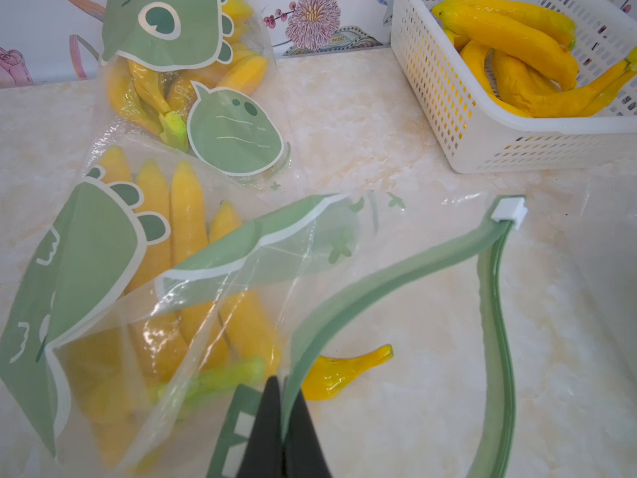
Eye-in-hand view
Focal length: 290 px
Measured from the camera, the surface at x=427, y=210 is 33.7 centimetres away.
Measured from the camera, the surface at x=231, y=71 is 34.0 centimetres away.
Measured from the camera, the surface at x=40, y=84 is 37.0 centimetres away.
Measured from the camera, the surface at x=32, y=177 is 27.9 centimetres away.
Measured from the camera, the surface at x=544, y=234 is 35.0 centimetres away.
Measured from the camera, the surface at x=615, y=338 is 30.3 centimetres away.
